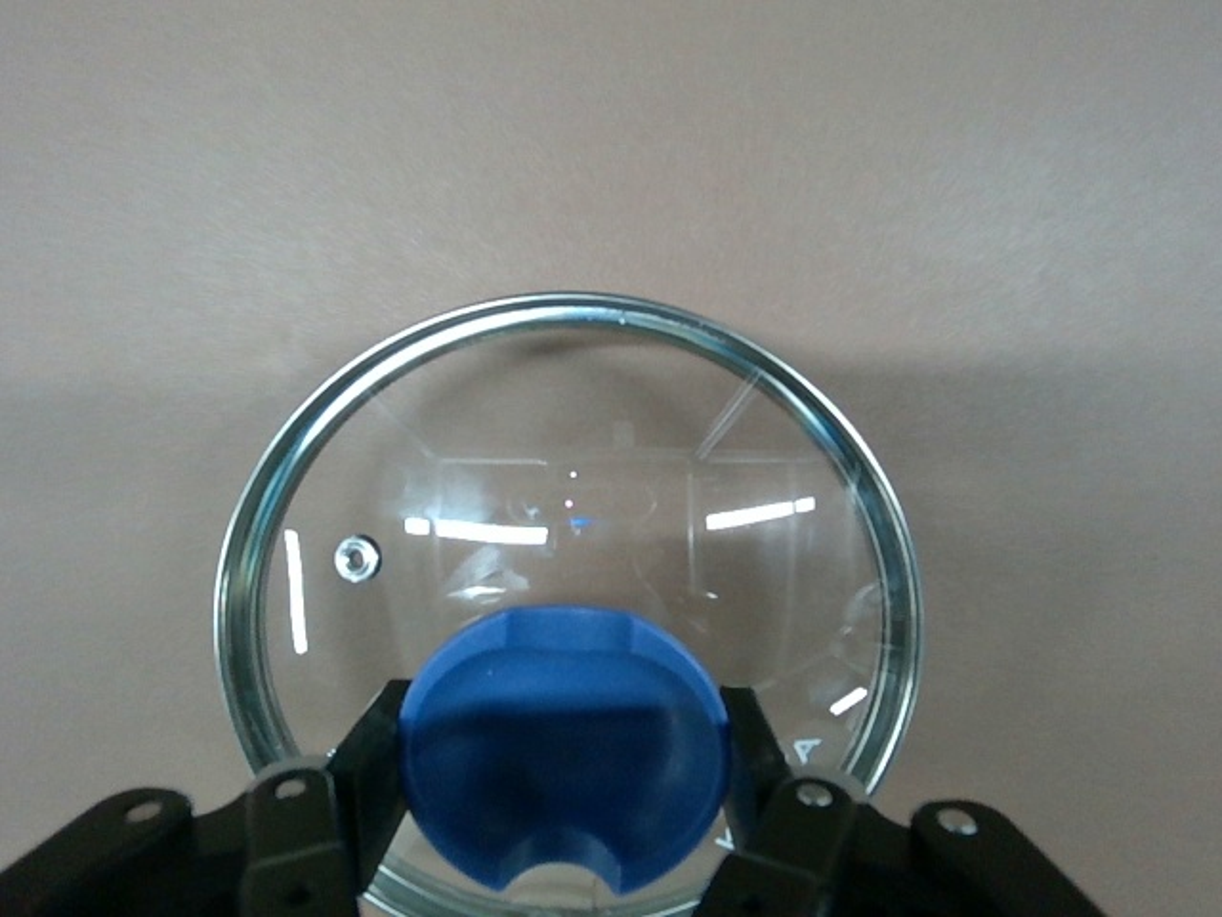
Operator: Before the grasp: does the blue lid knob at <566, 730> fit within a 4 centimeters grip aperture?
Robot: no
